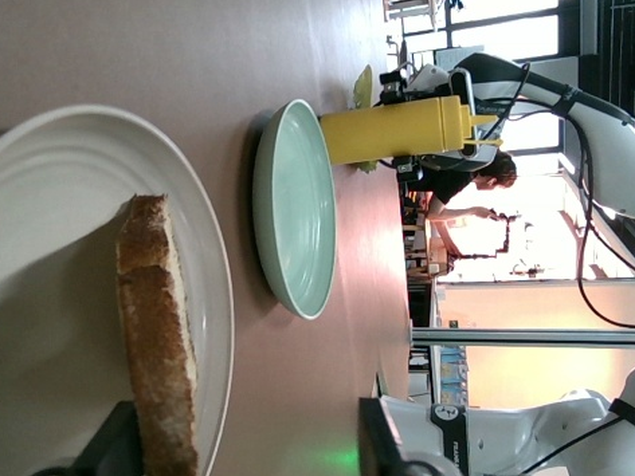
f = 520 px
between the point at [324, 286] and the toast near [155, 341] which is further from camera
The point at [324, 286]
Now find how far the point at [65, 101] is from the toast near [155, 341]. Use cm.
13.7 cm
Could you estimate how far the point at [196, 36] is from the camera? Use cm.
34.1 cm
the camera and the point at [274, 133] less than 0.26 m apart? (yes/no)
No
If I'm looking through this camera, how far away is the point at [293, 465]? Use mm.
489 mm
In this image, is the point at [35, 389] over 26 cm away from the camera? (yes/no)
No
